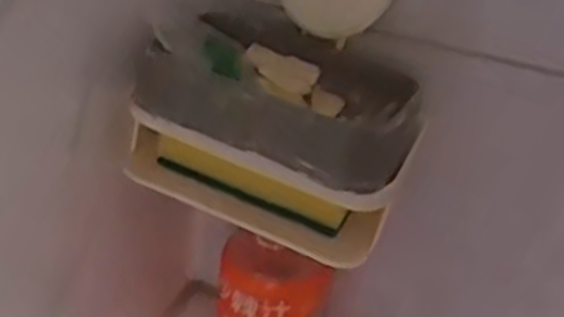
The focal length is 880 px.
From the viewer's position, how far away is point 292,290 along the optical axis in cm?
49.1

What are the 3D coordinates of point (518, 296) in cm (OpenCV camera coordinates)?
(13.0, 7.7, 49.3)

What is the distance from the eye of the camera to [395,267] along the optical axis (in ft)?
1.679

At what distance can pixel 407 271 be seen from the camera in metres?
0.511

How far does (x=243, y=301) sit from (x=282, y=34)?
0.485 ft

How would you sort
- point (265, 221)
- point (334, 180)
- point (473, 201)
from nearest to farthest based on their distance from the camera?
point (334, 180), point (265, 221), point (473, 201)

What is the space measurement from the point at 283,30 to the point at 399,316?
0.189 m

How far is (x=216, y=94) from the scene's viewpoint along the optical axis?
0.385m

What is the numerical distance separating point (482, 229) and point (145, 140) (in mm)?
185

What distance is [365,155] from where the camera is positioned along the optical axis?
381 millimetres

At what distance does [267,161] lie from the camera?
389 mm

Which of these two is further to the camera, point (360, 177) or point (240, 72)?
point (240, 72)

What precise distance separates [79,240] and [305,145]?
152 millimetres

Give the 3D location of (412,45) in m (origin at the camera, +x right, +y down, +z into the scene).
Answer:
(0.064, -0.055, 0.445)

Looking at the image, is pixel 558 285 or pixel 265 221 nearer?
pixel 265 221

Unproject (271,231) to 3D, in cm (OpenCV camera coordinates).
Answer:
(-0.5, 3.5, 42.0)

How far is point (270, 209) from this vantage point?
429 millimetres

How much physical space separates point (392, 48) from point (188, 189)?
0.123m

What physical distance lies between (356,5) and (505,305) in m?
0.193

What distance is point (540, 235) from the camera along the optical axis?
0.467 meters

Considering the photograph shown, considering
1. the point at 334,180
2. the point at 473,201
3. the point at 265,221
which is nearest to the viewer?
the point at 334,180

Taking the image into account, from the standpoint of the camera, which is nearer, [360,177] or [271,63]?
[360,177]

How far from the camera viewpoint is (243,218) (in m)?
0.424
